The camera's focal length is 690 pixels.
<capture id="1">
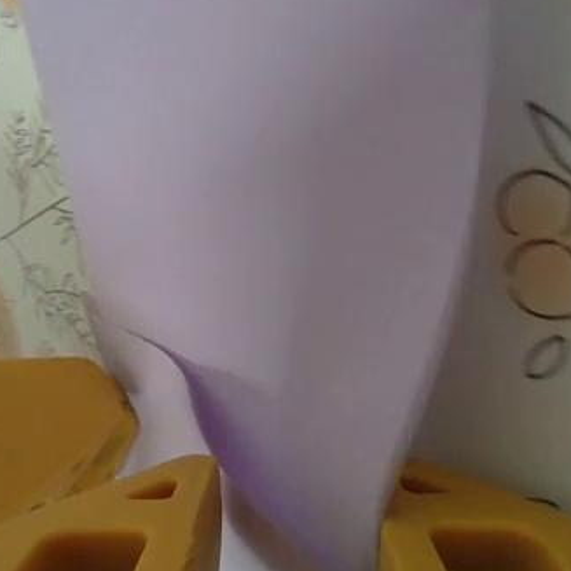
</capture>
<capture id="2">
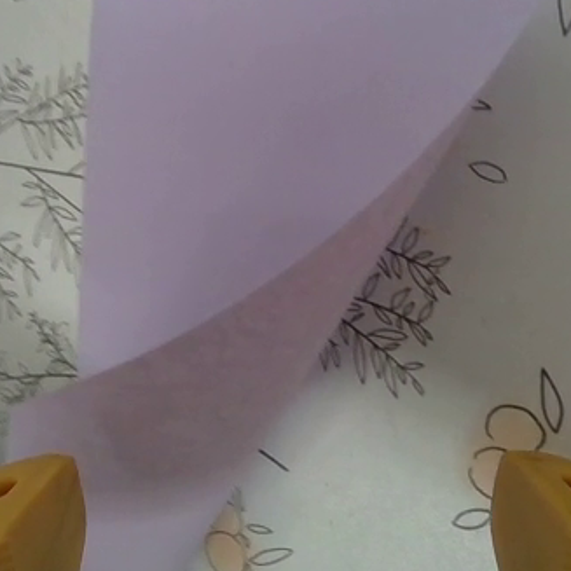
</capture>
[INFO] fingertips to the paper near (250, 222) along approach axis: 2 in
